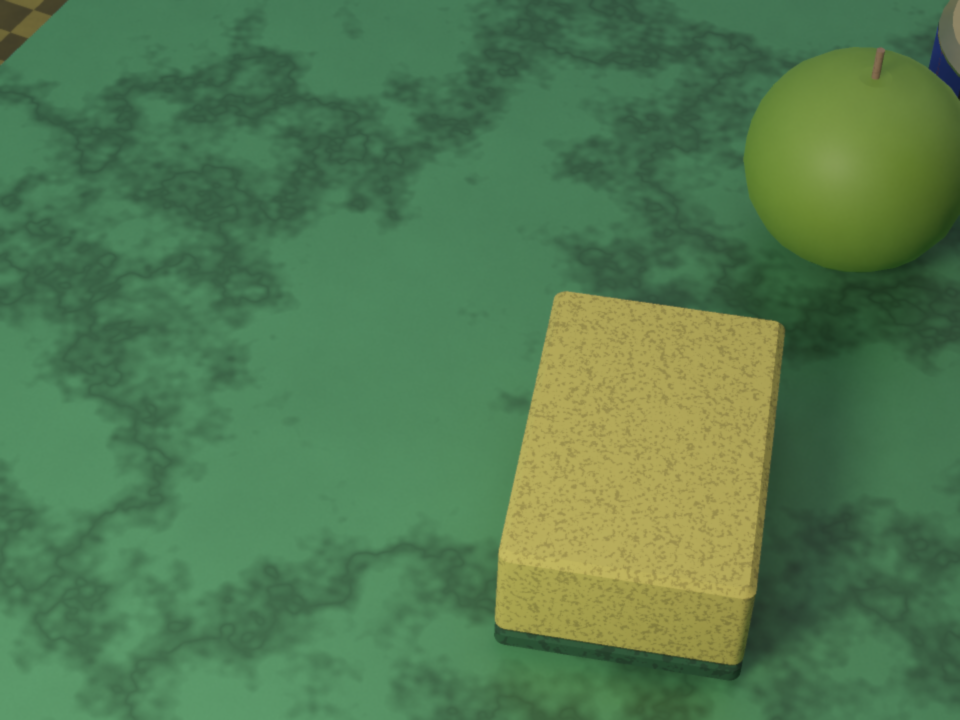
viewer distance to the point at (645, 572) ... 22 inches
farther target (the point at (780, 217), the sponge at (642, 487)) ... the point at (780, 217)
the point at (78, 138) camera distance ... 29 inches
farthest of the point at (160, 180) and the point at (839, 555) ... the point at (160, 180)
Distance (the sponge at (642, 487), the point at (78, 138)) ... 10 inches
